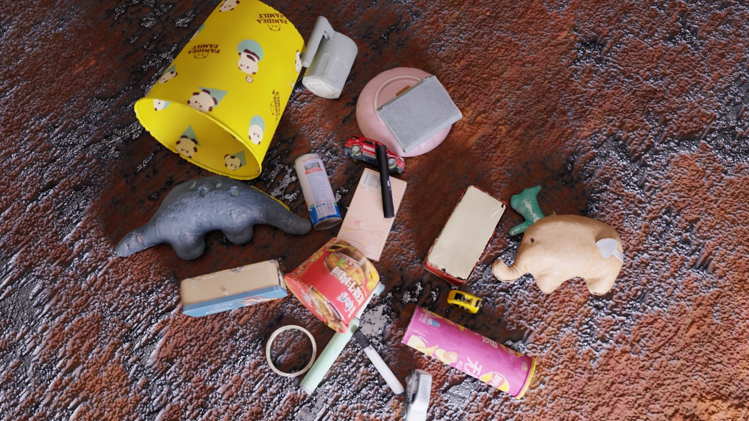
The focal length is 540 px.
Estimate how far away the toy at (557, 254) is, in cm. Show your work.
Edge pixels: (492, 263), (621, 268)
Real size across the line of sight ~ 22.5 cm
Apparent size = sqrt((621 - 492)**2 + (268 - 263)**2) = 129 px
Distance = focal length * real size / apparent size = 540 * 22.5 / 129 = 94.2 cm
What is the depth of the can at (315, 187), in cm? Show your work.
Edge pixels: (306, 154), (329, 228)
Real size across the line of sight ~ 14.2 cm
Apparent size = sqrt((329 - 306)**2 + (228 - 154)**2) = 77 px
Distance = focal length * real size / apparent size = 540 * 14.2 / 77 = 99.6 cm
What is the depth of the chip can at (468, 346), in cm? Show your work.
Edge pixels: (409, 322), (531, 381)
Real size across the line of sight ~ 22.3 cm
Apparent size = sqrt((531 - 409)**2 + (381 - 322)**2) = 136 px
Distance = focal length * real size / apparent size = 540 * 22.3 / 136 = 88.5 cm
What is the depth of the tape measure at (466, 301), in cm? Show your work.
Edge pixels: (448, 293), (481, 306)
Real size across the line of sight ~ 6.0 cm
Apparent size = sqrt((481 - 448)**2 + (306 - 293)**2) = 35 px
Distance = focal length * real size / apparent size = 540 * 6.0 / 35 = 92.6 cm
